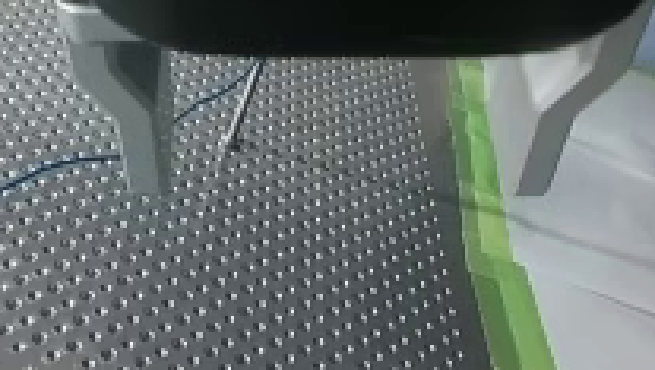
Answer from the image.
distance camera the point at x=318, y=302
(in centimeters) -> 65.0 centimetres.
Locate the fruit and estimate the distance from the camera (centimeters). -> This photo doesn't show any fruit.
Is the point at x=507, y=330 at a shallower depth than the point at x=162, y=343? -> Nope.
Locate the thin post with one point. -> x=242, y=109
